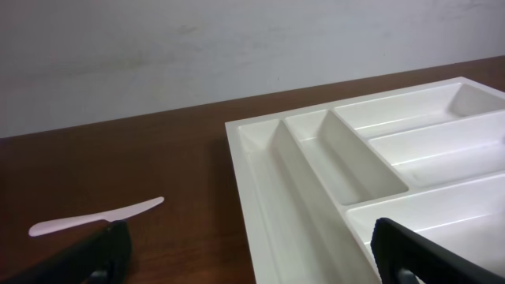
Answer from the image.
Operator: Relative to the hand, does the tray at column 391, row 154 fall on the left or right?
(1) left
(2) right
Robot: 2
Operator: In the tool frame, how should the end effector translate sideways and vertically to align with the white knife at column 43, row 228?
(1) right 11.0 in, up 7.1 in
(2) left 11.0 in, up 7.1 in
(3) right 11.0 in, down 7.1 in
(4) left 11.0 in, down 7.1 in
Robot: 4
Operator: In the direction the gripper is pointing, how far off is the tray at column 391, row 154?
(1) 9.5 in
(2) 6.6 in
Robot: 1
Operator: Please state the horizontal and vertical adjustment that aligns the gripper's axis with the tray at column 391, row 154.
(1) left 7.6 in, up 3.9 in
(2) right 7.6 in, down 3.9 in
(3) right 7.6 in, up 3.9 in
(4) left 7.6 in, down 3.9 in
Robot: 2
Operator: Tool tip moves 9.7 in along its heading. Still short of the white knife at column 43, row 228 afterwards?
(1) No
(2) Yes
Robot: 1
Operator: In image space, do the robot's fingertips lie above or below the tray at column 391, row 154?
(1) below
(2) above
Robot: 1
